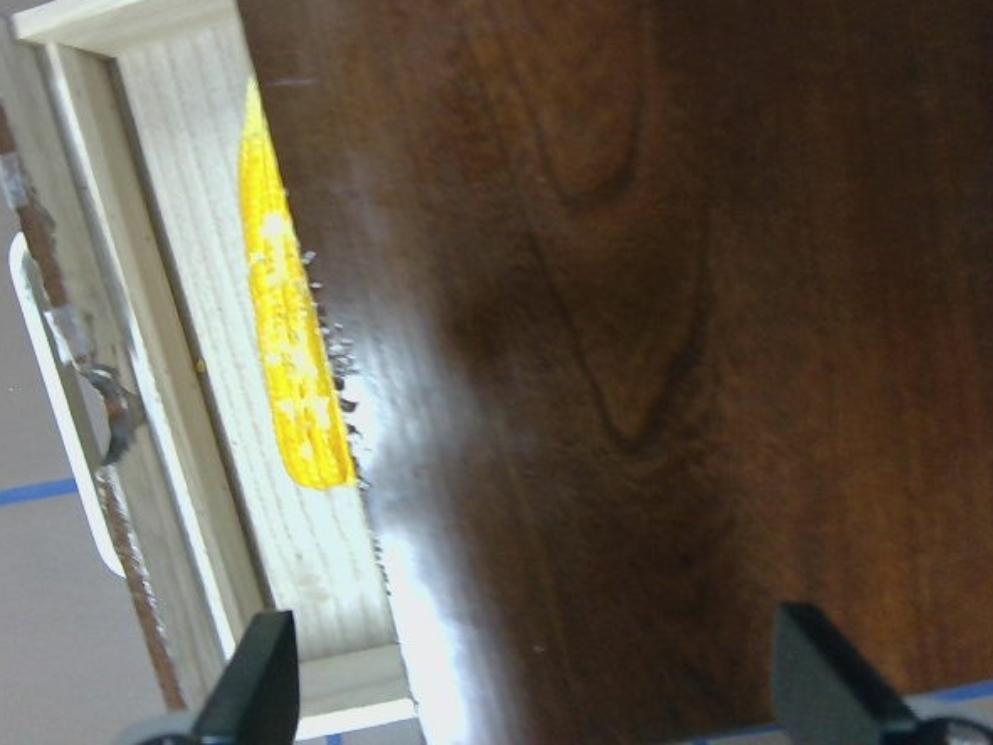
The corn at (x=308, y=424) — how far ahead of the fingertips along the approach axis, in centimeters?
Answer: 16.5
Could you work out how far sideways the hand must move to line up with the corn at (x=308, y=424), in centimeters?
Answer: 8.0 to the left
